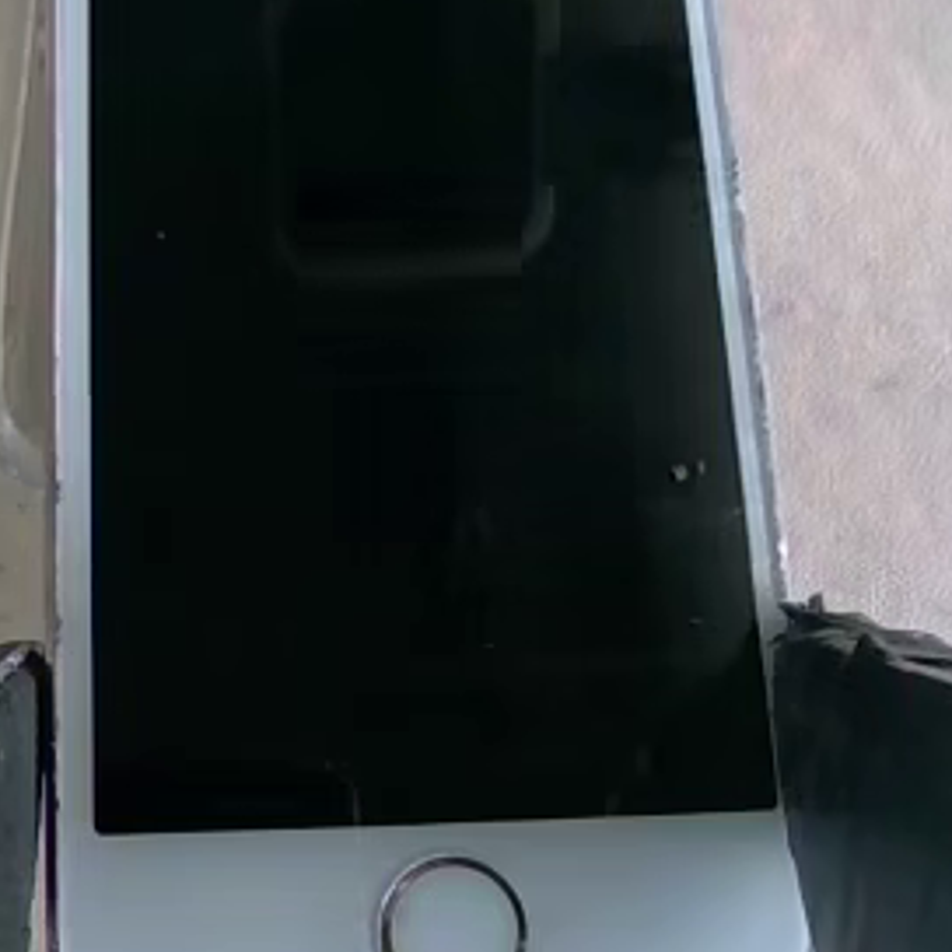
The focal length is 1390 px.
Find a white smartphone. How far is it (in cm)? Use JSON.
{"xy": [418, 561], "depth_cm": 10.2}
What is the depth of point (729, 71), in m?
0.135
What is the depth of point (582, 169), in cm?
11.0
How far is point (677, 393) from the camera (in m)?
0.106
